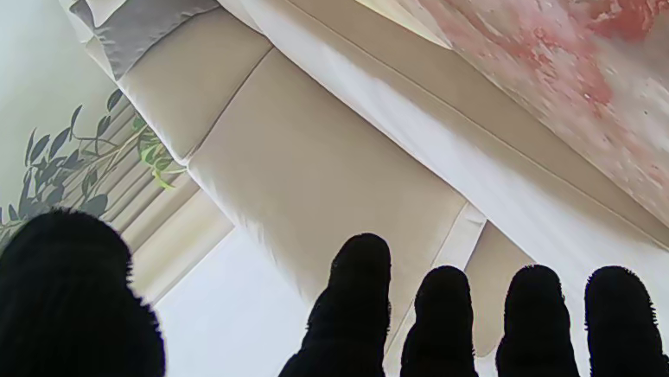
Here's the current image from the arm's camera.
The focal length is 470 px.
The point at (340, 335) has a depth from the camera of 112 mm.
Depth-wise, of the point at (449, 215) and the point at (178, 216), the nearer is the point at (449, 215).
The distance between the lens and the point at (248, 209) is 624 mm.
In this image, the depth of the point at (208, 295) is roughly 634 mm.
